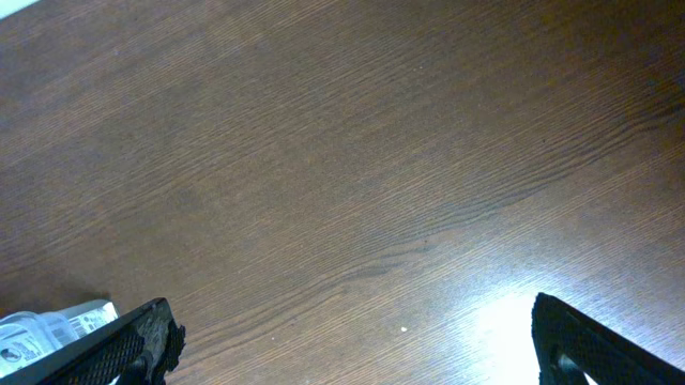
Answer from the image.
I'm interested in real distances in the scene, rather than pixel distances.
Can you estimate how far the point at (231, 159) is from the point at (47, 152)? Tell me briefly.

Roughly 0.195 metres in a straight line.

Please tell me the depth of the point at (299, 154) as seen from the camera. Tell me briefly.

The depth is 0.359 metres.

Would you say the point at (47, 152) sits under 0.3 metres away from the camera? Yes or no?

no

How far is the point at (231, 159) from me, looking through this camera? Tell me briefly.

Depth: 0.359 metres.

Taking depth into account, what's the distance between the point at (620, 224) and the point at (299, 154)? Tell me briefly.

Somewhere around 0.338 metres.

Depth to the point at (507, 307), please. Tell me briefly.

Somewhere near 0.349 metres.

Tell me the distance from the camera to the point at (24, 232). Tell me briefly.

Close to 0.355 metres.

